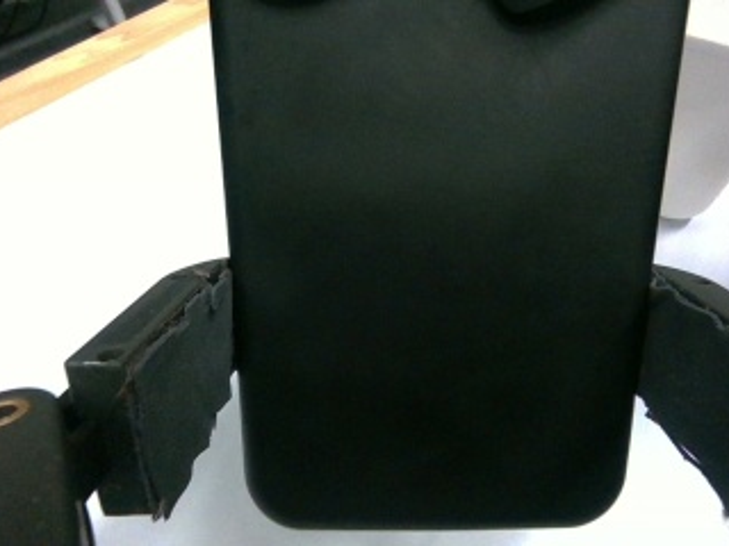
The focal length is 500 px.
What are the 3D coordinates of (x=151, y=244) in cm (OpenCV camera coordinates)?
(-10.8, -1.5, 25.6)

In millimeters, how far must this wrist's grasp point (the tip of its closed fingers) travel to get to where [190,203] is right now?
198

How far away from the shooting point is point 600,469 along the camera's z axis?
9.3 centimetres

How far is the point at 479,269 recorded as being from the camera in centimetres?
8.7

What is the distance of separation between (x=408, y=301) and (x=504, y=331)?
0.02 metres

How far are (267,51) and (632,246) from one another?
7.0cm

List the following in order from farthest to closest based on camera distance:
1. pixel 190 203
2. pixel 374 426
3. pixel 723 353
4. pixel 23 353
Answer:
pixel 190 203 > pixel 23 353 > pixel 374 426 > pixel 723 353

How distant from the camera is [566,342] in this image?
0.09 meters

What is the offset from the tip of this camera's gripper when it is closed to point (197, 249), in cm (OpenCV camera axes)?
(-9.8, -2.0, 14.0)

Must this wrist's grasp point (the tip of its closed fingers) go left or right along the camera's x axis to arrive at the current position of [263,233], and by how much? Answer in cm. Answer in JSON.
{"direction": "left", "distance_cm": 3.2}

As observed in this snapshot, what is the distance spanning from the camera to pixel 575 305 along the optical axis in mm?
87

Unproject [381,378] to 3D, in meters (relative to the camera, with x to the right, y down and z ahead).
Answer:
(0.003, 0.020, 0.092)

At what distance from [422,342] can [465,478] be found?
0.03m

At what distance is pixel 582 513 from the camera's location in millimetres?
94

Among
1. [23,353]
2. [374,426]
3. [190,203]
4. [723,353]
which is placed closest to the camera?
[723,353]

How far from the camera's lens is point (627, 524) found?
168 millimetres

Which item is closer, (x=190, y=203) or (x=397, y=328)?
(x=397, y=328)

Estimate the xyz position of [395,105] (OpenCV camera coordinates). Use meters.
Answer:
(0.005, -0.028, 0.082)

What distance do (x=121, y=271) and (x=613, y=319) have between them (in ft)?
0.75

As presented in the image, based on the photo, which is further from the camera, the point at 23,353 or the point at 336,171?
the point at 23,353

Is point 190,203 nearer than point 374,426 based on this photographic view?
No

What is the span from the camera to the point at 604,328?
0.287 feet

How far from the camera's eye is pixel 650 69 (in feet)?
0.26

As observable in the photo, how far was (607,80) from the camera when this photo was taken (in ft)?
0.26

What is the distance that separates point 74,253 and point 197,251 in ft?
0.20

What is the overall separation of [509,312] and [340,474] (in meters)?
0.04

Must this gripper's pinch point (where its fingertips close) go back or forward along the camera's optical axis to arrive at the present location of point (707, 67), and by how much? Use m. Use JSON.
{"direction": "forward", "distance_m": 0.072}
